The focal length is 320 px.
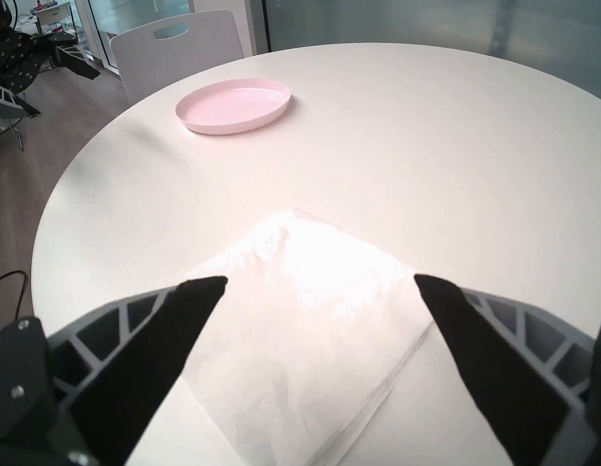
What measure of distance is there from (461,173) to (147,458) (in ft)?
1.241

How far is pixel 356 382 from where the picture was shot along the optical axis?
201 millimetres

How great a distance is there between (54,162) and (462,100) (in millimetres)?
2551

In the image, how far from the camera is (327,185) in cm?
34.4

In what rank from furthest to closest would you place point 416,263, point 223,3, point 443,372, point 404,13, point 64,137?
point 64,137 → point 223,3 → point 404,13 → point 416,263 → point 443,372

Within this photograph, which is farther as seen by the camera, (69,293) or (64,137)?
(64,137)

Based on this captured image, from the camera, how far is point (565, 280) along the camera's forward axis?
0.230 metres

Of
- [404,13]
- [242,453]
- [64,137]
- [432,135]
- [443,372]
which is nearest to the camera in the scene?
[242,453]

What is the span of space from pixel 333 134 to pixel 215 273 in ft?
0.827

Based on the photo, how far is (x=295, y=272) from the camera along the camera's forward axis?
265 mm

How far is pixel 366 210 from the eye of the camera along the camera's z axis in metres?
0.311

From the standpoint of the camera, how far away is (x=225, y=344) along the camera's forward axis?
0.227 meters

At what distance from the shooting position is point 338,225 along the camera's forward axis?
0.299m

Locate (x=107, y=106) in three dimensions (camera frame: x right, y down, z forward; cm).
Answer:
(-174.1, -109.9, 263.0)

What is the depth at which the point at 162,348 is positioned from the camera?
0.274 feet

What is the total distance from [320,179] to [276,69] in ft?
1.347

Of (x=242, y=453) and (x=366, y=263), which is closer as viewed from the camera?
(x=242, y=453)

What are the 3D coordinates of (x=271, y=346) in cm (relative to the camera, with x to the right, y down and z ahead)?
(-2.0, 7.9, 22.3)

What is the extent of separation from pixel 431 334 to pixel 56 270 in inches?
13.25

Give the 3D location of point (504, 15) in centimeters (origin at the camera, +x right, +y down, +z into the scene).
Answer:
(50.4, -53.3, 63.6)

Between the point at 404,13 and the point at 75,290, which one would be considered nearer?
the point at 75,290

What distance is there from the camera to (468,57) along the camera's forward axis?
62.2 centimetres

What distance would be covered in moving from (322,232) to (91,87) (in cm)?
390.4
